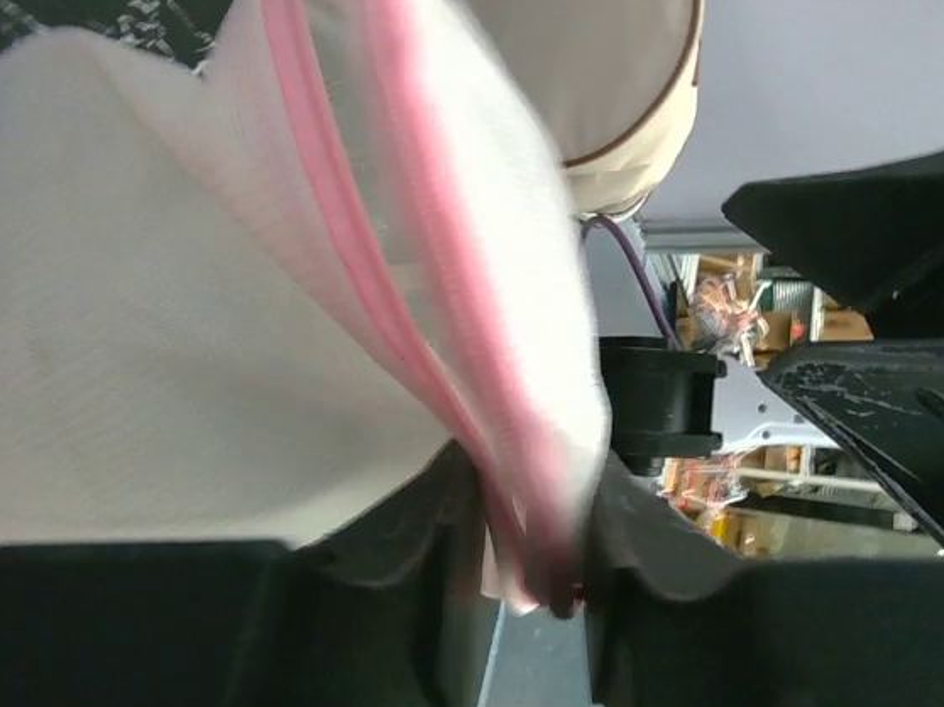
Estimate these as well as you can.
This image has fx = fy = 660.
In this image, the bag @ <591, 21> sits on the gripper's right.
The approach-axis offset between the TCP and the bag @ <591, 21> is twenty-seven centimetres.
